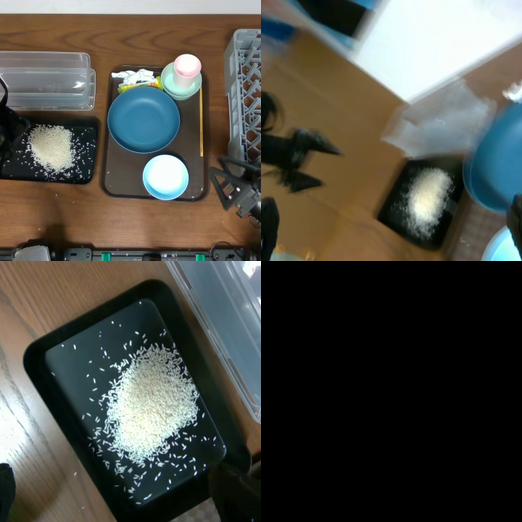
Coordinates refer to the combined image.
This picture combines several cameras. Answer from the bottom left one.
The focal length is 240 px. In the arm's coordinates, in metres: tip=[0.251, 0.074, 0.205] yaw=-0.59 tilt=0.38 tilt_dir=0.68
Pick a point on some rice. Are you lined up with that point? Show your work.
Rice: at (148, 402)
Going straight down, the gripper lands at: (90, 402)
Gap right in the image ~ 0.077 m
Gap up in the image ~ -0.002 m
Image right, in the arm's axes = (cos(yaw), sin(yaw)) = (cos(-0.59), sin(-0.59)) = (0.831, -0.556)
Image up, in the arm's axes = (-sin(yaw), cos(yaw)) = (0.556, 0.831)
Move = gap right * image right + gap up * image up = 0.077 * (0.831, -0.556) + (-0.002) * (0.556, 0.831) = (0.063, -0.044) m
Goal = tip + move = (0.251, 0.074) + (0.063, -0.044) = (0.314, 0.030) m
Distance to move = sqrt(0.063**2 + (-0.044)**2) = 0.077 m
Lined up (within 0.02 m)? 0.077 >= 0.02, so no
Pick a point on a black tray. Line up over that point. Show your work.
Black tray: at (40, 355)
Going straight down, the gripper lands at: (90, 402)
Gap right in the image ~ -0.062 m
Gap up in the image ~ 0.058 m
Image right, in the arm's axes = (cos(yaw), sin(yaw)) = (cos(-0.59), sin(-0.59)) = (0.831, -0.556)
Image up, in the arm's axes = (-sin(yaw), cos(yaw)) = (0.556, 0.831)
Move = gap right * image right + gap up * image up = -0.062 * (0.831, -0.556) + 0.058 * (0.556, 0.831) = (-0.019, 0.083) m
Goal = tip + move = (0.251, 0.074) + (-0.019, 0.083) = (0.232, 0.157) m
Distance to move = sqrt((-0.019)**2 + 0.083**2) = 0.085 m
Lined up to begin with (within 0.02 m)? 0.085 >= 0.02, so no
